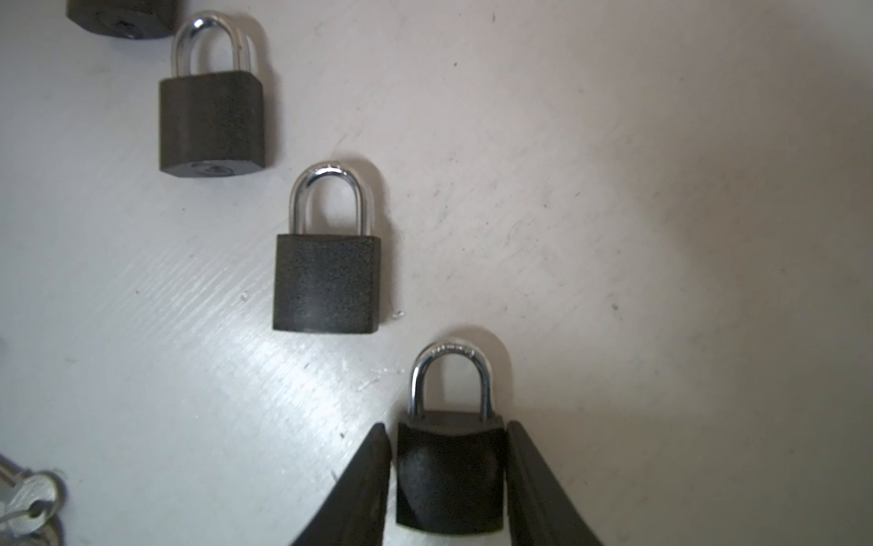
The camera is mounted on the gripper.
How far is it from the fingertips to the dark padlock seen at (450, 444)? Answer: 0.008 meters
